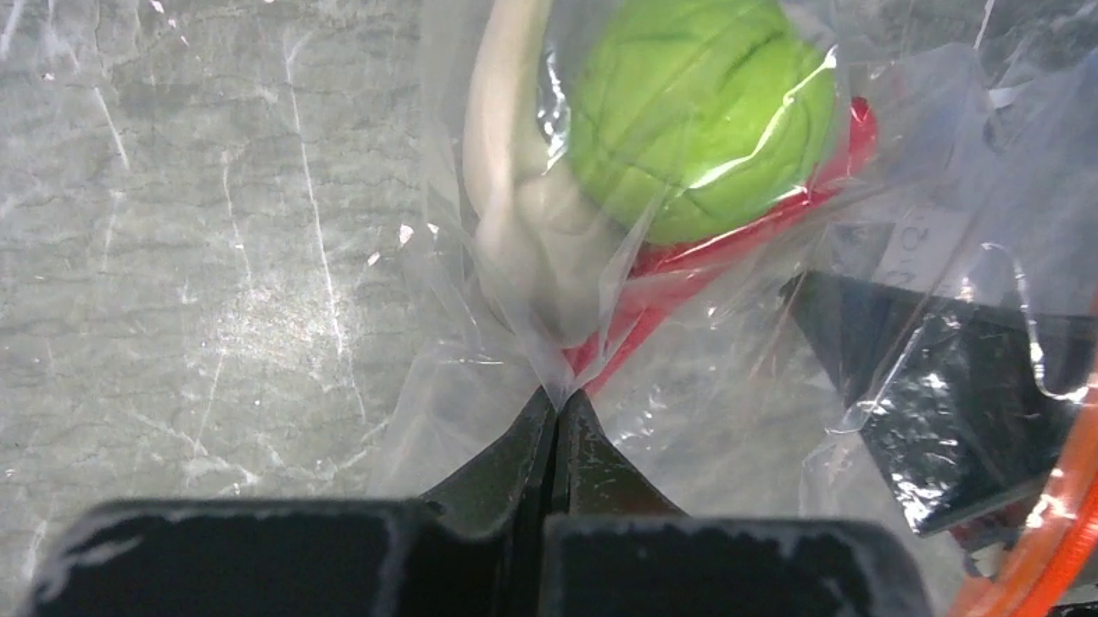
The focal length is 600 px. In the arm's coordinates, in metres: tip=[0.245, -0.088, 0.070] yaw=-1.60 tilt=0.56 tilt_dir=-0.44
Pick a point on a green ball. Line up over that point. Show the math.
Green ball: pixel (702, 95)
Going straight down, the gripper lands at: (534, 327)
Error right in the picture: about 0.036 m
Error up in the picture: about 0.070 m
Picture right, in the arm's axes = (cos(yaw), sin(yaw)) = (cos(-1.60), sin(-1.60)) = (-0.029, -1.000)
Picture up, in the arm's axes = (-sin(yaw), cos(yaw)) = (1.000, -0.029)
Move = error right * picture right + error up * picture up = 0.036 * (-0.029, -1.000) + 0.070 * (1.000, -0.029) = (0.069, -0.038) m
New position = tip + move = (0.245, -0.088) + (0.069, -0.038) = (0.314, -0.126) m
Distance to move = sqrt(0.069^2 + (-0.038)^2) = 0.079 m
Lined up to begin with (within 0.02 m)? 0.079 >= 0.02, so no
